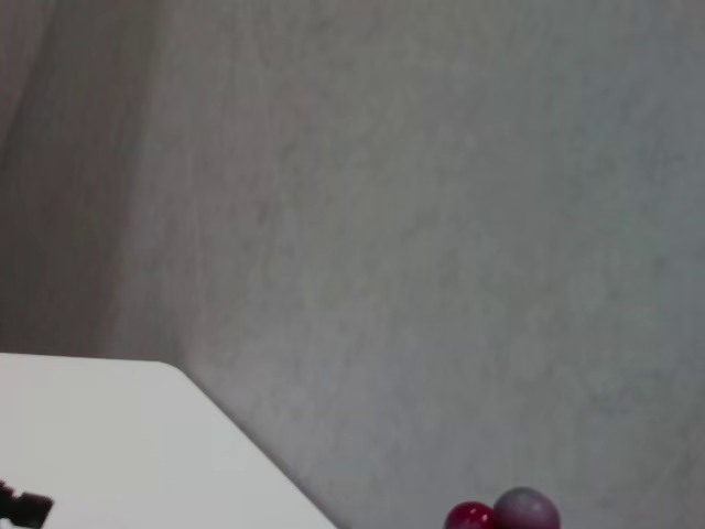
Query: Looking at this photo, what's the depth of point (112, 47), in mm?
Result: 1203 mm.
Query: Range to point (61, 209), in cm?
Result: 125.4 cm.
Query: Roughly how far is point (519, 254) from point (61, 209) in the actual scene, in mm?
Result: 944 mm.
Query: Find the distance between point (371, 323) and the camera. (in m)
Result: 0.739 m.
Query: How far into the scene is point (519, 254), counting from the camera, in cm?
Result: 63.6 cm.
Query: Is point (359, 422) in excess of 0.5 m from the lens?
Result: Yes.
